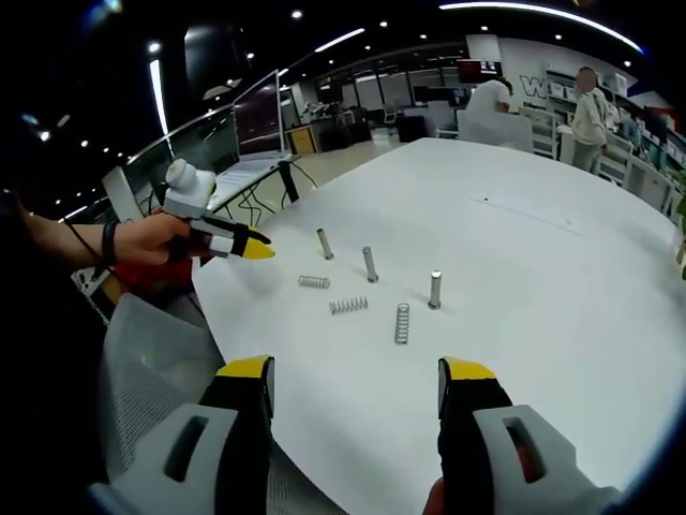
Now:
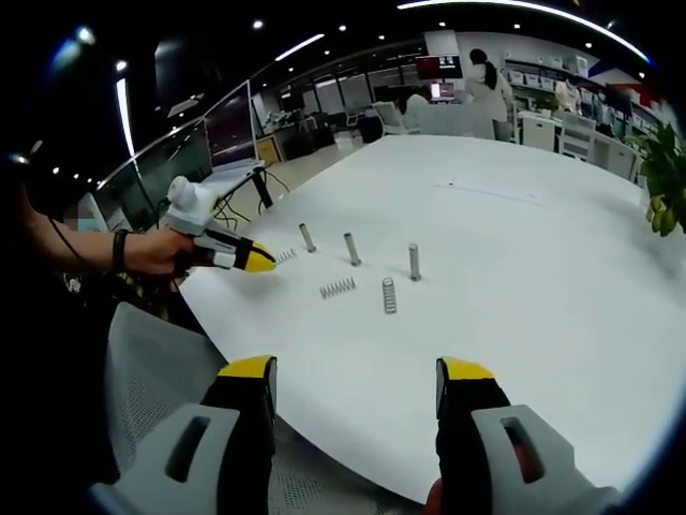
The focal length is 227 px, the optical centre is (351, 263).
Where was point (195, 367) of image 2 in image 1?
[194, 365]
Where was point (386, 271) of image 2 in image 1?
[403, 293]
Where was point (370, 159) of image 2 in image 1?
[402, 162]
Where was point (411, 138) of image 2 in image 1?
[447, 143]
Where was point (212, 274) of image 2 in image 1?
[223, 267]
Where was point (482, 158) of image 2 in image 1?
[520, 173]
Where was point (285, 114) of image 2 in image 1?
[323, 105]
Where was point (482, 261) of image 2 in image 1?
[509, 294]
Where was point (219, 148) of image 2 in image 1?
[248, 136]
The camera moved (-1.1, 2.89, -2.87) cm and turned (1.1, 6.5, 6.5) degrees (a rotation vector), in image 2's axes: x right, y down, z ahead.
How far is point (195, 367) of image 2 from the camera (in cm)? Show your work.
In image 1: (194, 365)
Lens distortion: too large to triangulate
Depth ≈ 24.4 cm
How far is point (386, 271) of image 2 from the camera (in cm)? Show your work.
In image 1: (403, 293)
Lens distortion: small
Corrected for the turn = (403, 293) rotated by (-1.1, -6.5, -6.5) degrees = (380, 292)
Shift in y = 292 − 271 = 21 px
Pixels from centre = 292 − 263 = 29 px
Depth = (focal length × move down − pixels from centre × move ahead) ÷ shift = (227 × 2.89 − 29 × (-2.87)) ÷ 21 = (656.03 − (-83.23)) ÷ 21 = 739.26 ÷ 21 = 35.2 cm
